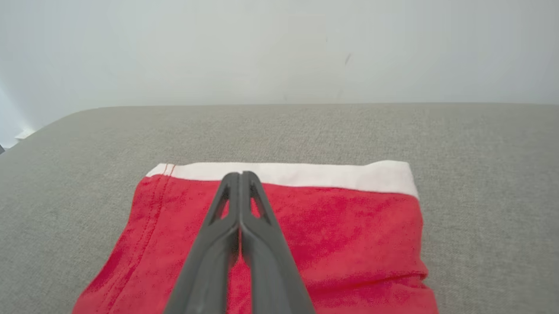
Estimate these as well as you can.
What's the depth to pixel (353, 18)? No need to be exact.
Approx. 48 centimetres
What distance is the garment near (345, 246) from the camera at? No need to be exact.
Approx. 16 centimetres
how far away is pixel (159, 281) from the garment near (345, 246)
No need to be exact.
Approx. 10 centimetres
Out of pixel (159, 281) and pixel (147, 130), which one is the farther away?
Pixel (147, 130)
Camera-to-pixel (214, 95) range? No need to be exact.
Approx. 64 centimetres
Quick check: how far is pixel (177, 196) from pixel (353, 18)? No need to be exact.
Approx. 42 centimetres
